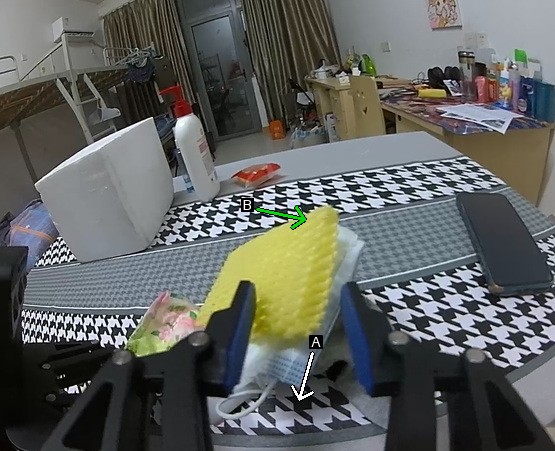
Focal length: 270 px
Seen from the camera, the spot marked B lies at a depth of 0.138 m.
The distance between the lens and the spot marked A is 0.152 m.
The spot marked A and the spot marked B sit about 0.121 m from each other.
